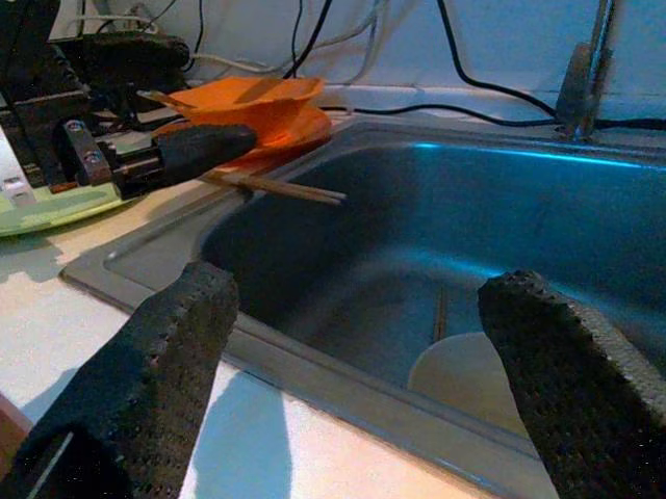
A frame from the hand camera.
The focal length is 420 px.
1. Determine whether the spot at (x=363, y=460) is positioned farther from the camera than the spot at (x=277, y=338). (yes/no)
no
2. The spot at (x=437, y=363) is how far from the camera? Measure in centimeters. Digits only.
36.4
3. I want the depth gap: how far behind the spot at (x=498, y=466) is the spot at (x=159, y=227)? Measure in centimeters. Digits only.
18.2
4. Please estimate how far the spot at (x=159, y=213) lies from the spot at (x=277, y=338). Measure in centimeters. Digits only.
20.2
